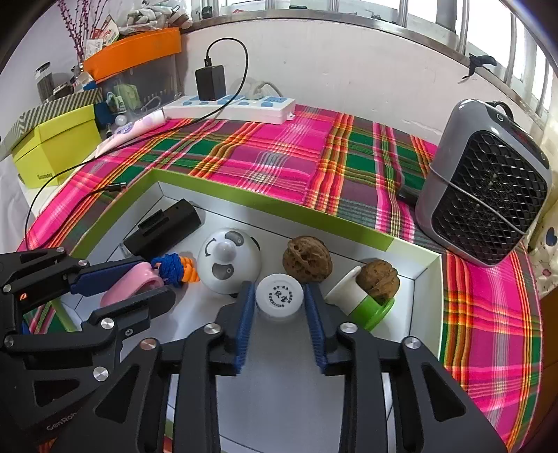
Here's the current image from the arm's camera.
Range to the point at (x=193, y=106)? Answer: 308 millimeters.
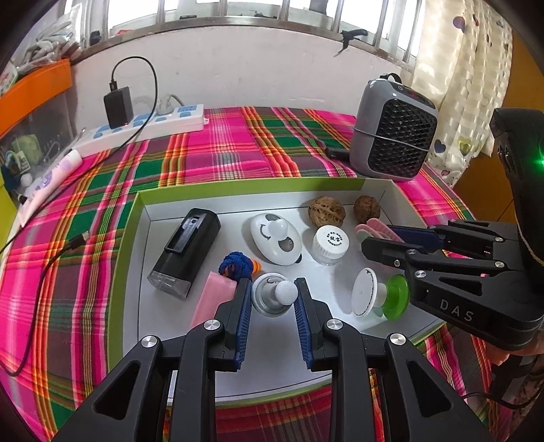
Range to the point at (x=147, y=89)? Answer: 327 millimeters.
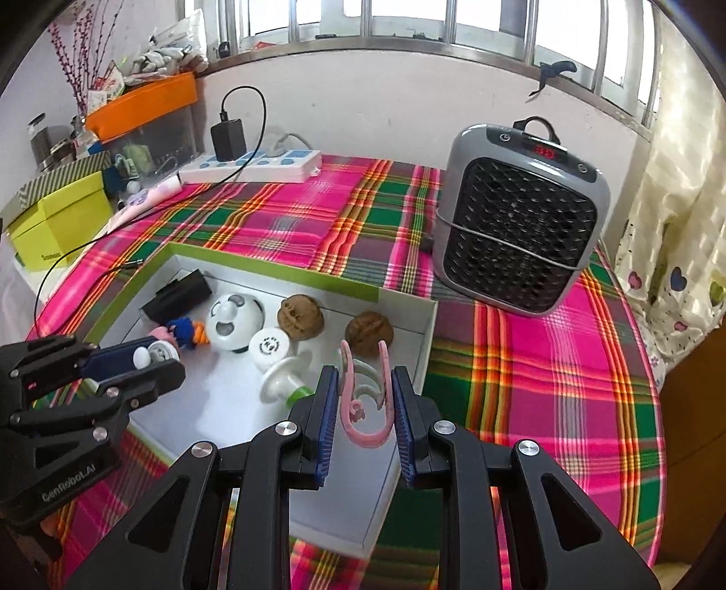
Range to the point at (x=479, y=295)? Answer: 195 millimeters.
